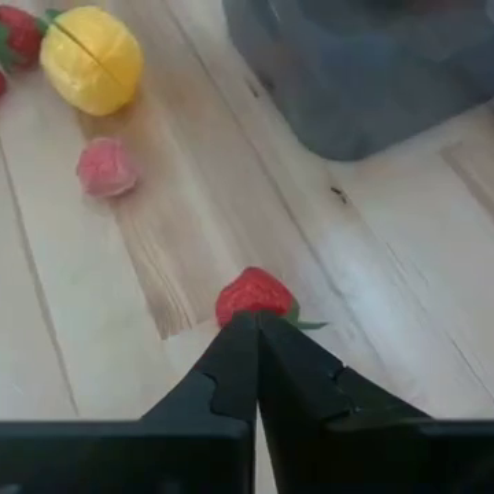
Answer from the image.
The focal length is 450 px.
To centre the red strawberry at pixel (4, 33) in view, should the wrist camera pan right or left?
Answer: Left.
After img = np.fliplr(img), which side of the yellow toy lemon is the red strawberry at pixel (4, 33) on, right or left?
Answer: Right.
In image coordinates where y increases downward, which object has the bigger y value: the red strawberry at pixel (4, 33) or the pink berry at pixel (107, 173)?
Answer: The pink berry.
Would a gripper nudging the pink berry straight to the image's closest side edge push it left or right?
Answer: Left.
Would cropping away the left half of the photo leave the pink berry in it?
Answer: No.
